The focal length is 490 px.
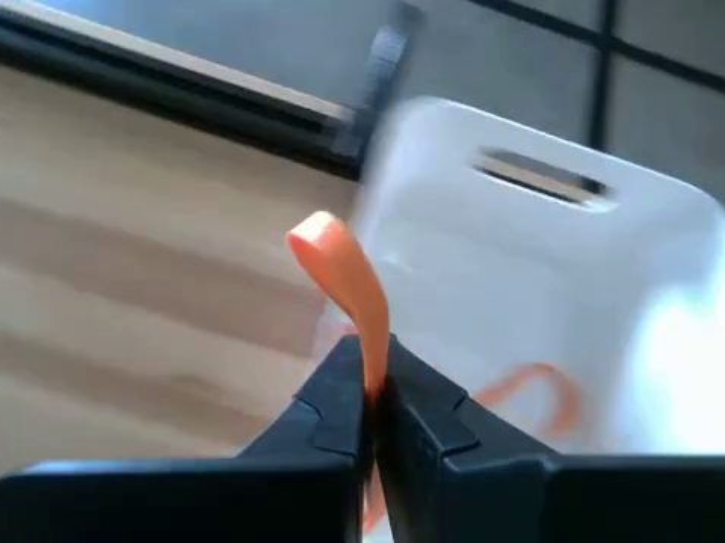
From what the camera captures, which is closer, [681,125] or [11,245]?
[11,245]

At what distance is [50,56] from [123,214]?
0.287 ft

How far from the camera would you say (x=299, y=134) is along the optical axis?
0.242 m

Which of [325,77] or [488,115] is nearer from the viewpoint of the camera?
[488,115]

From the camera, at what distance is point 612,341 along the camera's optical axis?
23.6cm

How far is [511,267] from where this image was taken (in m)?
0.253

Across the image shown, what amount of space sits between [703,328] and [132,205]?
9.77 inches

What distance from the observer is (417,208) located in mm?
242

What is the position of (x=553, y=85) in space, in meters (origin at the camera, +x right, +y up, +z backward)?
(0.573, 0.564, -1.521)

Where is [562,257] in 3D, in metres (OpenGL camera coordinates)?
(0.096, 0.007, -0.243)

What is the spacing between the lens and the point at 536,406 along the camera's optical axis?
9.16 inches

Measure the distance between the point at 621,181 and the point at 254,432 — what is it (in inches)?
7.18

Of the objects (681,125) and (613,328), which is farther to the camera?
(681,125)

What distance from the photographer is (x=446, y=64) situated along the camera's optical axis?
1.453 meters

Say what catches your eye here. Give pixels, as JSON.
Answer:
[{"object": "orange band", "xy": [346, 296]}]

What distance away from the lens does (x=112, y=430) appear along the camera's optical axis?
0.193 metres

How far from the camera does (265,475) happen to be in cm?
3.3

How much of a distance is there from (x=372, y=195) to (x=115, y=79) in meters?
0.145
